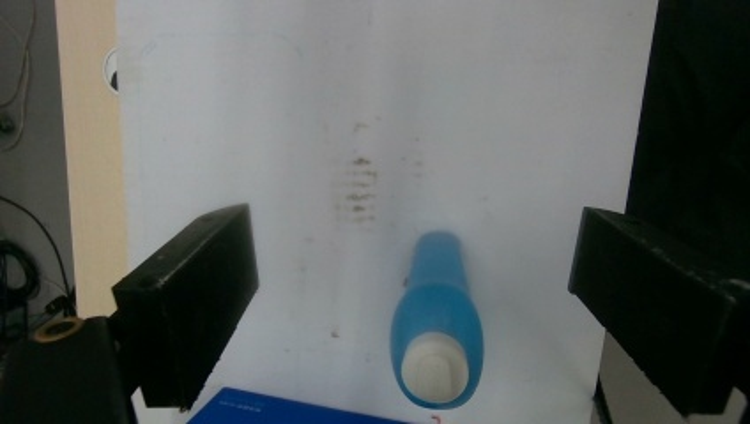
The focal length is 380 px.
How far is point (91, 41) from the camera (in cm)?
41.0
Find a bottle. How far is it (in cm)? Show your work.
Pixel: (437, 318)
Endpoints: (393, 320), (480, 320)
Apparent size = 480 - 393 = 87 px
Real size ≈ 4.7 cm
Distance = focal length × real size / apparent size = 380 × 4.7 / 87 = 20.5 cm
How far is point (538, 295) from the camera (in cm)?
35.4
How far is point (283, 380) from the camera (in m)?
0.414
